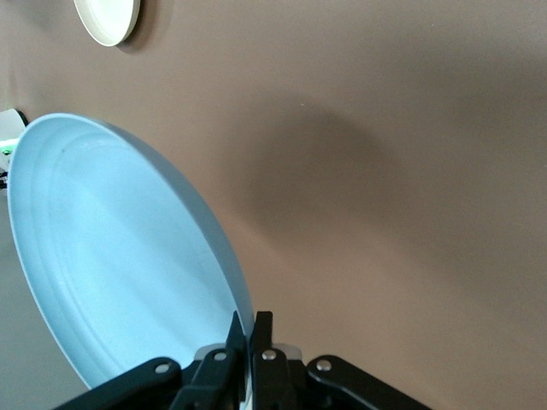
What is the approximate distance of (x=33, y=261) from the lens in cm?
21.5

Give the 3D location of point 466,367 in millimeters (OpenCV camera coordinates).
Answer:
(213, 181, 366)

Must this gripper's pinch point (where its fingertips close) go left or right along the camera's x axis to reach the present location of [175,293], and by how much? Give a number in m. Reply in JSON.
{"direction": "left", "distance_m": 0.048}

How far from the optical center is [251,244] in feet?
1.74

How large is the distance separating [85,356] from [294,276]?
1.029ft

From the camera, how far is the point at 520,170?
284mm

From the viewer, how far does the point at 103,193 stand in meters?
0.18

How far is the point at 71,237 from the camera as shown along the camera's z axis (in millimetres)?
211

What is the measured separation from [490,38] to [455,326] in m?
0.29

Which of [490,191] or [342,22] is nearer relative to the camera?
[490,191]

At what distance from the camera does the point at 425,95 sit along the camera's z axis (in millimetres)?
313

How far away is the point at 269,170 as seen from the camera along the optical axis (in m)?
0.46

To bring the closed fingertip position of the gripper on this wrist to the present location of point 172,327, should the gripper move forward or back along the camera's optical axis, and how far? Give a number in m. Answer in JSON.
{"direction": "forward", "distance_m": 0.043}

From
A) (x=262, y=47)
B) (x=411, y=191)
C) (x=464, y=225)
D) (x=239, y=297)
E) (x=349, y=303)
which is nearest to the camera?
(x=239, y=297)

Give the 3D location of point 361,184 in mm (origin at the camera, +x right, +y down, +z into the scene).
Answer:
(98, -26, 381)

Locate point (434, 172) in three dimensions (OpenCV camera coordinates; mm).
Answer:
(159, -33, 328)

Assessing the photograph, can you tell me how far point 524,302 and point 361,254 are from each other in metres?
0.17

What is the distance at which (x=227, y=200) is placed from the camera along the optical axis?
0.54 m

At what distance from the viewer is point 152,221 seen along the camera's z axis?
0.581ft

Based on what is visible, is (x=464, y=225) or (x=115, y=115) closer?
(x=464, y=225)

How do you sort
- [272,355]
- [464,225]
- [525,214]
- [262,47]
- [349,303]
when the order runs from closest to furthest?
[272,355], [525,214], [464,225], [262,47], [349,303]

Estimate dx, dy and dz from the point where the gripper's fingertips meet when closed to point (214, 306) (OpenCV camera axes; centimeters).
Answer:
(-2.2, -0.6, 1.4)

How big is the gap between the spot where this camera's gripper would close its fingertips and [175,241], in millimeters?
60

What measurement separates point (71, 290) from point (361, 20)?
0.35 m

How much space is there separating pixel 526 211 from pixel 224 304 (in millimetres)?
279

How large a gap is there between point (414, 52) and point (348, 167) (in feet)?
0.44

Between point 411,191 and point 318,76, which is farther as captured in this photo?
point 318,76
